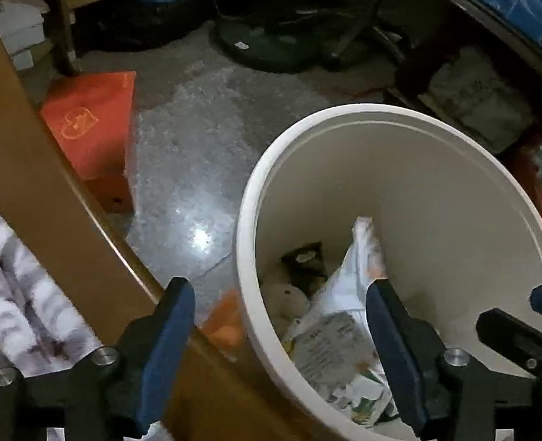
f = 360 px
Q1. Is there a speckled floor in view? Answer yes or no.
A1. yes

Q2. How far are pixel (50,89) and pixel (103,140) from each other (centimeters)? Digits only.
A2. 22.9

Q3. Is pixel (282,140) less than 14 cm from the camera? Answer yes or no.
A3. no

